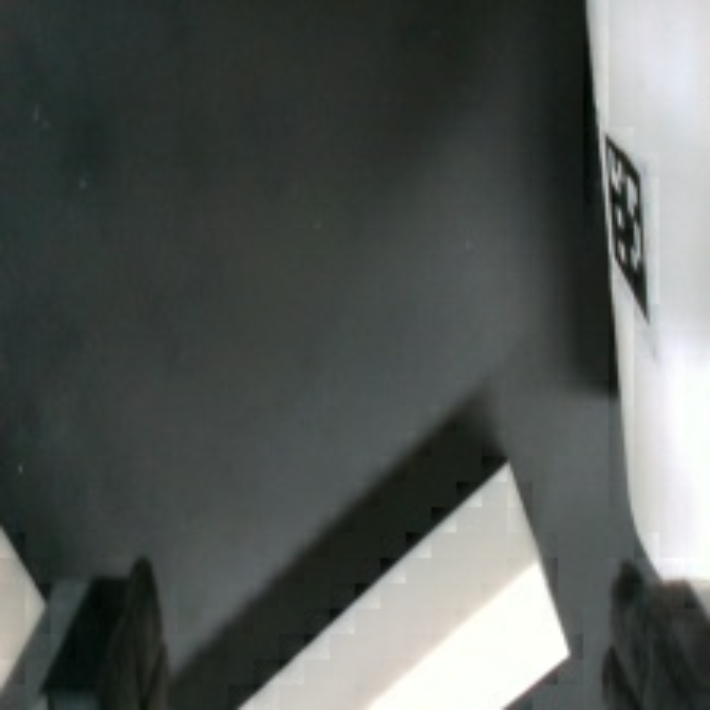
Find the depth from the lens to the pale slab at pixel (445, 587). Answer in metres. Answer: 0.153 m from the camera.
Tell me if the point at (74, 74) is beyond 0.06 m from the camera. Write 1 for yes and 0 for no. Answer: 1
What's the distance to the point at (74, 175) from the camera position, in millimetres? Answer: About 145 mm from the camera.
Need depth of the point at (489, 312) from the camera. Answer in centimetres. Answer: Roughly 15.2 cm.
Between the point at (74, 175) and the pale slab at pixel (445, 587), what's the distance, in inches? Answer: It's about 5.1 in.
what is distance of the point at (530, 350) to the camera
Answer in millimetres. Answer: Its depth is about 155 mm.
